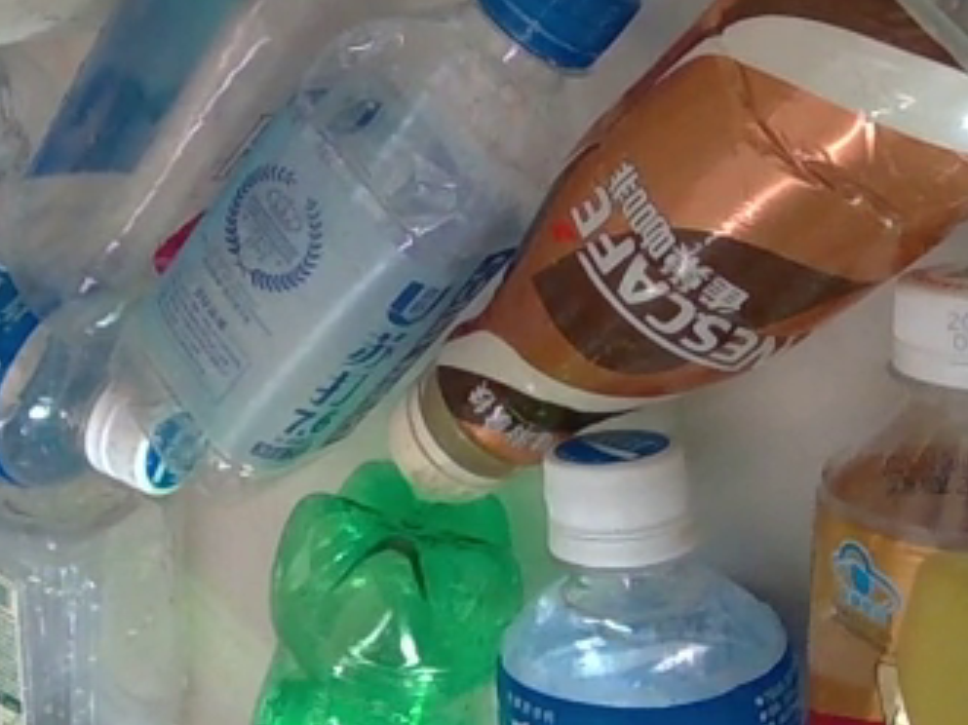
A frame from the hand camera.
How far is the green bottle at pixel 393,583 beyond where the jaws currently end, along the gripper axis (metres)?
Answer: 0.126 metres.
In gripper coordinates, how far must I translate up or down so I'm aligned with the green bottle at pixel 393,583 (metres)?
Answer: 0.125 metres down.
